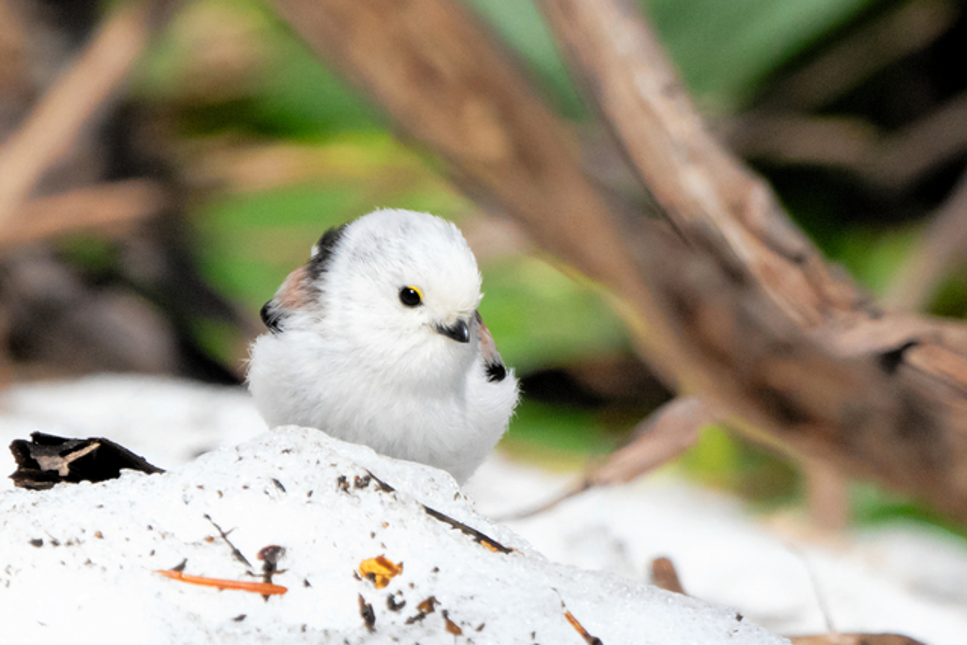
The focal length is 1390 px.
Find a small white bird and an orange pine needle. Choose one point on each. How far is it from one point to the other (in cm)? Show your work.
Small white bird: at (387, 346), depth: about 27.8 cm
Orange pine needle: at (225, 583), depth: about 24.4 cm
Offset in the image plane: about 4.9 cm
Depth offset = 27.8 - 24.4 = 3.4 cm
Distance = sqrt(offset in the image plane^2 + depth offset^2) = sqrt(4.9^2 + 3.4^2) = 6.0 cm
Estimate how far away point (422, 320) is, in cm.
27.7
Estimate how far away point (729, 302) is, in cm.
38.0
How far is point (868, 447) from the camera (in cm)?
38.1
